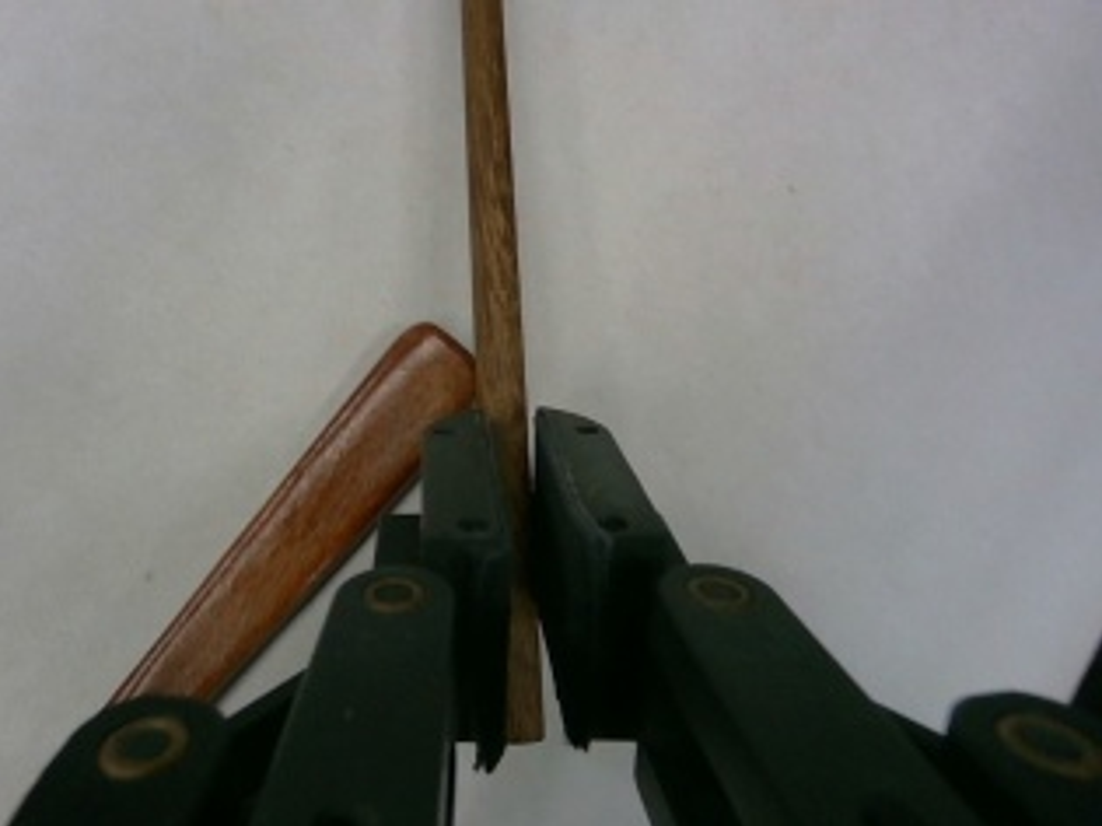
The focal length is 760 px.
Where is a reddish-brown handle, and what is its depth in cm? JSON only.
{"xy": [351, 474], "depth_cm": 11.6}
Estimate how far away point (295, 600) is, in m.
0.12
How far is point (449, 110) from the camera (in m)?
0.13
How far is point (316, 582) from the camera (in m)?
0.12
